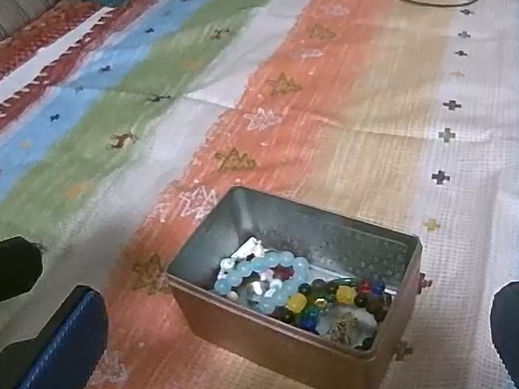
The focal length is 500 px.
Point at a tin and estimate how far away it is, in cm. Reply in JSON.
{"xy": [301, 350], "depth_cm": 26.5}
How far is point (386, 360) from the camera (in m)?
0.29
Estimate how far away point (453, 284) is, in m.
0.34
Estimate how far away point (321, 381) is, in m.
0.28
